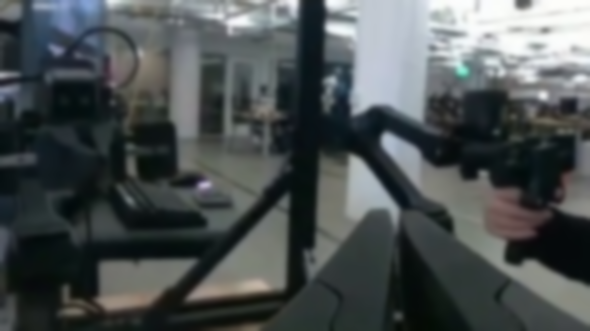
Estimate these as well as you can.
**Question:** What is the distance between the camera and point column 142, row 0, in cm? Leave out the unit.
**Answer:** 453

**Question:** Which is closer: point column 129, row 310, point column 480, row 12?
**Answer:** point column 129, row 310

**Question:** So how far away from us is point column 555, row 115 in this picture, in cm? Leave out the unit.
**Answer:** 466

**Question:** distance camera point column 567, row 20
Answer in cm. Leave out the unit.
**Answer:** 452

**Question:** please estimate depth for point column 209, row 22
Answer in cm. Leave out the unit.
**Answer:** 445

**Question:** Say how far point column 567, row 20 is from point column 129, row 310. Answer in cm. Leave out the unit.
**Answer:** 481

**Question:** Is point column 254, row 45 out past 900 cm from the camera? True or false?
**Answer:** false

